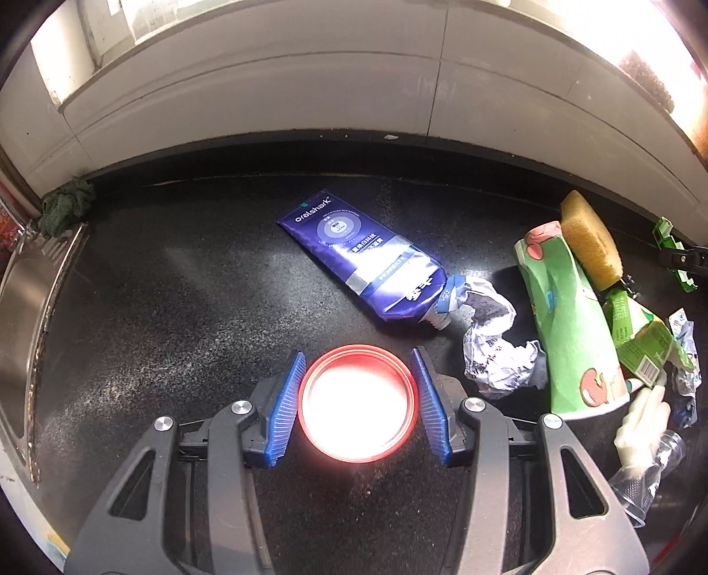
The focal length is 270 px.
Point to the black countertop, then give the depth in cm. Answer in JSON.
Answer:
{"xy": [186, 309], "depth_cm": 18.0}

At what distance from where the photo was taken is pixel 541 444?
0.180 feet

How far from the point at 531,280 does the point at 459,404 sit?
0.374 ft

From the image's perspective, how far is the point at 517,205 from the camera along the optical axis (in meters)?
0.226

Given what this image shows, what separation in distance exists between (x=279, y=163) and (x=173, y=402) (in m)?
0.225

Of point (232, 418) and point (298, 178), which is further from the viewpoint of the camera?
point (298, 178)

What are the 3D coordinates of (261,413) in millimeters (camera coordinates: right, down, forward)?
(-30, 41, 77)

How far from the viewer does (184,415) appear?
0.474 ft

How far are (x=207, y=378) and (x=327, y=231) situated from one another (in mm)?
135

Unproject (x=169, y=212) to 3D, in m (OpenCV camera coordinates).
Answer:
(-0.196, -0.077, 0.229)

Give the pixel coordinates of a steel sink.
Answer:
[26,319]

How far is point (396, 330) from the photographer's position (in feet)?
0.568

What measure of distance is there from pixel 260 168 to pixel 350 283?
16.1 cm

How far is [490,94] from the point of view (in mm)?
157

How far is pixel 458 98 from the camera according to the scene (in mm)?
168

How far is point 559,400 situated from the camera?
9.9cm

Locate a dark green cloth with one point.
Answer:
(66,210)

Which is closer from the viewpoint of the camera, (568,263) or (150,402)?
(568,263)

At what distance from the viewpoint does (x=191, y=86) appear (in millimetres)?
161
